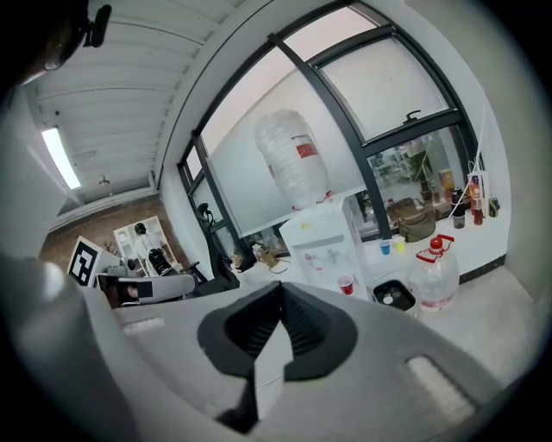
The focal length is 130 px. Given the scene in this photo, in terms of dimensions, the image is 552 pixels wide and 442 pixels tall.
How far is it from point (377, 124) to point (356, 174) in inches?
16.01

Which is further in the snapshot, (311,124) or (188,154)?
(188,154)

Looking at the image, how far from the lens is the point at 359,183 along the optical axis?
2.828 ft

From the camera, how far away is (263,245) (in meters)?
1.710

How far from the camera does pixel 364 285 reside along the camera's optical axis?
1.552ft

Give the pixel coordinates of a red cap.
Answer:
[435,244]

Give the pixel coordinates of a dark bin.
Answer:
(393, 296)

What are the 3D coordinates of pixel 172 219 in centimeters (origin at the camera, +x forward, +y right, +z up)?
(246.7, -236.0, -2.6)

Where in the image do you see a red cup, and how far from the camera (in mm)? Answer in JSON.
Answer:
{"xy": [345, 285], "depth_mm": 494}

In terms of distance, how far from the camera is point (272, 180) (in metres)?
1.274

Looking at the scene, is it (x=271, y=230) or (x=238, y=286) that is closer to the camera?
(x=238, y=286)

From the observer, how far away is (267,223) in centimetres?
148.8

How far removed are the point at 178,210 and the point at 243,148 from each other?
173.4cm

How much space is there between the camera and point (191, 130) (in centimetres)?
162.3

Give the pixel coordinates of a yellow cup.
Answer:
(400, 246)

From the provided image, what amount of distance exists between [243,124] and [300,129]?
1.086 meters

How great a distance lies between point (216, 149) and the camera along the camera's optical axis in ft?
5.192

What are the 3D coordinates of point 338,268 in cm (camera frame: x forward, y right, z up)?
(54.5, 27.6, -22.7)

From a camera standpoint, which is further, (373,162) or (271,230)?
(271,230)

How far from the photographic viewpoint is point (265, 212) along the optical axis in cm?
145.8

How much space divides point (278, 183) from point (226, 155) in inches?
50.38

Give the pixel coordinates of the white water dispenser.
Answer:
[320, 243]
